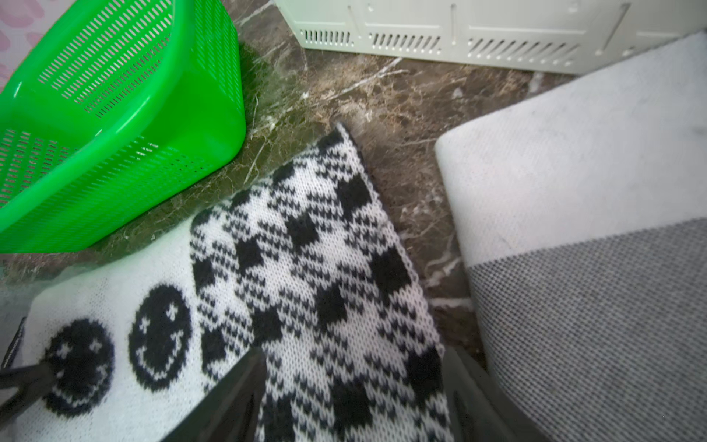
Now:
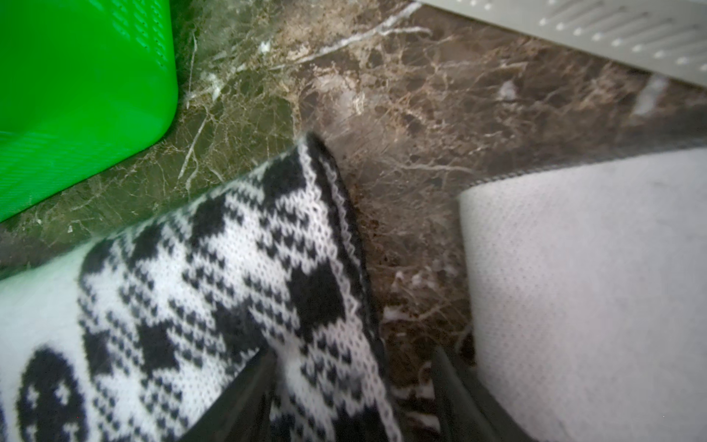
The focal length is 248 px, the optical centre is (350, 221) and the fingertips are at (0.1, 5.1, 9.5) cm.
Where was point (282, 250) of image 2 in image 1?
[331, 173]
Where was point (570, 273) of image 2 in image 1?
[498, 165]
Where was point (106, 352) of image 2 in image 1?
[210, 269]
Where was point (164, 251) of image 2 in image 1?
[254, 196]
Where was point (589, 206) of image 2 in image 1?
[502, 129]
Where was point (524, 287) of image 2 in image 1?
[474, 177]
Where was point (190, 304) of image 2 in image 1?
[271, 220]
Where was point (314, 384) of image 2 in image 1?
[355, 245]
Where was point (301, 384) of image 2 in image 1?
[347, 250]
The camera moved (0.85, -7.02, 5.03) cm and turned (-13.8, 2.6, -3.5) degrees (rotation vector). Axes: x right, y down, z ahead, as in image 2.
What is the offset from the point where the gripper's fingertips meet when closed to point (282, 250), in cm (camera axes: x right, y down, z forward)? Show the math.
In image 1: (331, 173)
Lens distortion: small
Without the rotation = (331, 173) rotated by (13.8, -2.6, 3.5) degrees = (323, 105)
Parallax in y = 105 - 250 = -145 px
Pixels from centre = 105 - 221 = -116 px
Depth = (focal length · move down - pixels from centre · move ahead) / parallax = (248 · (-7.02) - (-116) · 5.03) / (-145) = (-1740.96 - (-583.48)) / (-145) = -1157.48 / (-145) = 8.0 cm
Right of the camera = (x - centre x) · depth / focal length = (282 - 350) · 8.0 / 248 = -2.2 cm
Down from the camera = (y - centre y) · depth / focal length = (250 - 221) · 8.0 / 248 = 0.9 cm
Offset = (right, down, depth) - fingertips = (-2.2, 0.9, 8.0) - (0.1, 5.1, 9.5) = (-2.3, -4.2, -1.5) cm
If I closed now, would that point be between the fingertips? no
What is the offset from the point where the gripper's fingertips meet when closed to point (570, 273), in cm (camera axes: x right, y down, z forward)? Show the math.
In image 1: (498, 165)
Lens distortion: small
Without the rotation = (498, 165) rotated by (13.8, -2.6, 3.5) degrees = (500, 110)
Parallax in y = 110 - 273 = -163 px
Pixels from centre = 110 - 221 = -111 px
Depth = (focal length · move down - pixels from centre · move ahead) / parallax = (248 · (-7.02) - (-111) · 5.03) / (-163) = (-1740.96 - (-558.33)) / (-163) = -1182.63 / (-163) = 7.3 cm
Right of the camera = (x - centre x) · depth / focal length = (570 - 350) · 7.3 / 248 = 6.5 cm
Down from the camera = (y - centre y) · depth / focal length = (273 - 221) · 7.3 / 248 = 1.5 cm
Offset = (right, down, depth) - fingertips = (6.5, 1.5, 7.3) - (0.1, 5.1, 9.5) = (6.4, -3.6, -2.2) cm
If I closed now, would that point be between the fingertips? no
